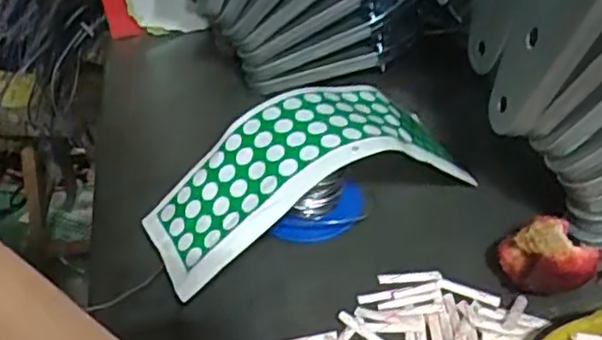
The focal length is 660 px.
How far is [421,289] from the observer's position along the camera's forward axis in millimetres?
334

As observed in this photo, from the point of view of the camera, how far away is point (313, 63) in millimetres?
500

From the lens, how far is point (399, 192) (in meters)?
0.396

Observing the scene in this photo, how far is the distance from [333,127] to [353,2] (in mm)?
166

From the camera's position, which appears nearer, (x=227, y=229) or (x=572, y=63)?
(x=572, y=63)

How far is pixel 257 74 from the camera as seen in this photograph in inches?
19.52

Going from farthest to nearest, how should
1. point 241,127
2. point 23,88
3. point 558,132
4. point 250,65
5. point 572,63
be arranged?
point 23,88 > point 250,65 > point 241,127 > point 558,132 > point 572,63

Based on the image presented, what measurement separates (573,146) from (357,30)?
0.693ft

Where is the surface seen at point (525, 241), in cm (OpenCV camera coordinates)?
(11.0, 3.5, 32.1)

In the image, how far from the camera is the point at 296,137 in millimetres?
338

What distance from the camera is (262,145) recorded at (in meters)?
0.343

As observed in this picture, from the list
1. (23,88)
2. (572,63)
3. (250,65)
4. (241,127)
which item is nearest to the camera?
(572,63)

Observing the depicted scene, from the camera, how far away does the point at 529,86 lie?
30.1cm

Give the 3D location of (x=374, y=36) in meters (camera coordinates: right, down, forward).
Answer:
(0.055, -0.099, 0.491)

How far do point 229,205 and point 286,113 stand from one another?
0.191 feet

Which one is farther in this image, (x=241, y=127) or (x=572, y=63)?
(x=241, y=127)

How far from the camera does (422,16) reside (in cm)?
49.9

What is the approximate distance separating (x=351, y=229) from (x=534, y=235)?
98 mm

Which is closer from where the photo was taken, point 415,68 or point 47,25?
point 415,68

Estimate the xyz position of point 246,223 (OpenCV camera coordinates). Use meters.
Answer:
(-0.026, 0.026, 0.320)

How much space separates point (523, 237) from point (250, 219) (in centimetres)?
13.4

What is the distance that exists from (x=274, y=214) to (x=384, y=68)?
228 mm

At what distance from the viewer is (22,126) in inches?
41.40
